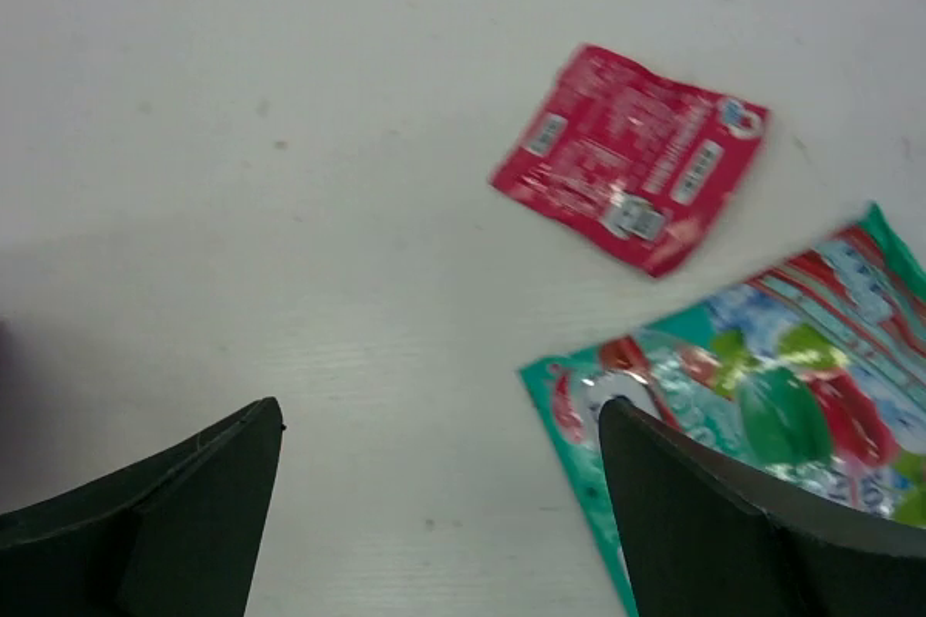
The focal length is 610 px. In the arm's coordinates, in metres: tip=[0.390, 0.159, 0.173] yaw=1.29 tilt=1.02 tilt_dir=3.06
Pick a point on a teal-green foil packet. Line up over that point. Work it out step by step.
Teal-green foil packet: pixel (794, 372)
Spot straight below the gripper: (538, 414)
Error right in the picture ≈ 0.106 m
Error up in the picture ≈ 0.017 m
Picture right, in the arm's axes = (cos(yaw), sin(yaw)) = (cos(1.29), sin(1.29)) = (0.277, 0.961)
Picture up, in the arm's axes = (-sin(yaw), cos(yaw)) = (-0.961, 0.277)
Move = error right × picture right + error up × picture up = 0.106 × (0.277, 0.961) + 0.017 × (-0.961, 0.277) = (0.013, 0.107) m
New position = tip + move = (0.390, 0.159) + (0.013, 0.107) = (0.403, 0.266) m
Distance to move = √(0.013² + 0.107²) = 0.108 m
Lined up before moving (within 0.02 m)? 0.108 ≥ 0.02, so no
